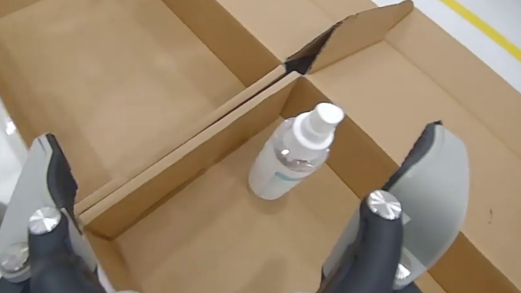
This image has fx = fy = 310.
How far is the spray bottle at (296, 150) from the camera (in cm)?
20.5
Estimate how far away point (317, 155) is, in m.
0.195
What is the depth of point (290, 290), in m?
0.253
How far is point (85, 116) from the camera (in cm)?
30.6
